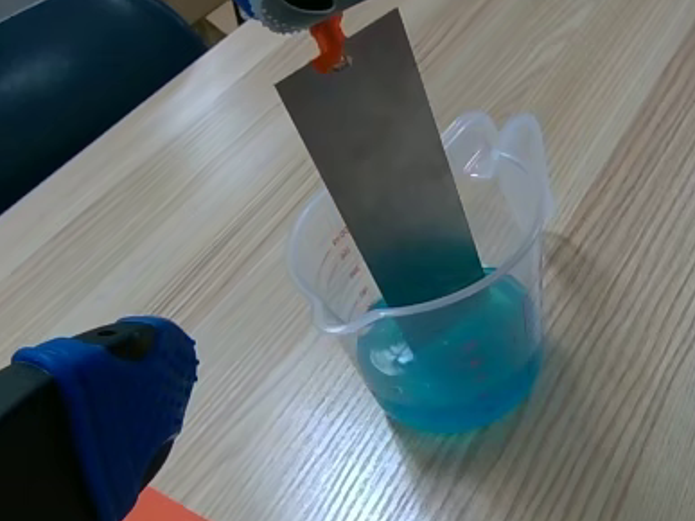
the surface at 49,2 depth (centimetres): 68.3
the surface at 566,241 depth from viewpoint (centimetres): 34.4
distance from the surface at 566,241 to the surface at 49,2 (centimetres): 55.2
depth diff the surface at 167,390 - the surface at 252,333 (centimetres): -25.9
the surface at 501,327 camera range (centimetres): 24.6
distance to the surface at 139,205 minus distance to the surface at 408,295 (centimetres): 23.2
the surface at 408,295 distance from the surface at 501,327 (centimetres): 4.1
